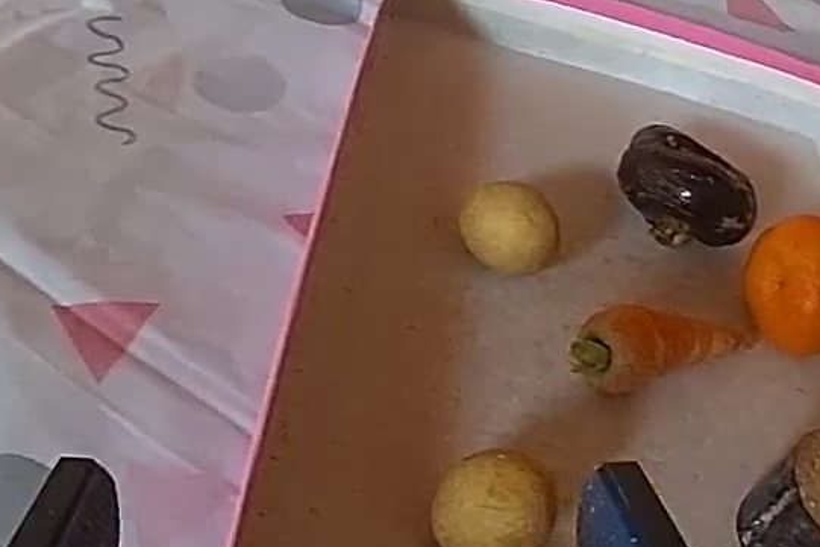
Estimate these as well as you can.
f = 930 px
### Is the carrot lost if only the right half of the frame is kept?
no

### Suppose the right side of the image were blacked out. Would the carrot be hidden?
yes

